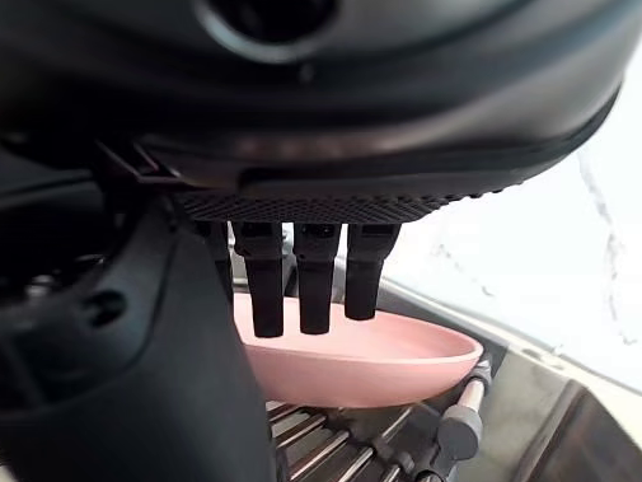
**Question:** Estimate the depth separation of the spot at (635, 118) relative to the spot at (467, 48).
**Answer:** ~347 millimeters

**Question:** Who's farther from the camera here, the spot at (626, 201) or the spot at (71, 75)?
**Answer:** the spot at (626, 201)

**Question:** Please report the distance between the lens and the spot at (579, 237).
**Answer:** ~425 millimeters

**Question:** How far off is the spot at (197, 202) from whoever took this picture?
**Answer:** ~78 millimeters

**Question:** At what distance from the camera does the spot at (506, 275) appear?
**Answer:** ~469 millimeters

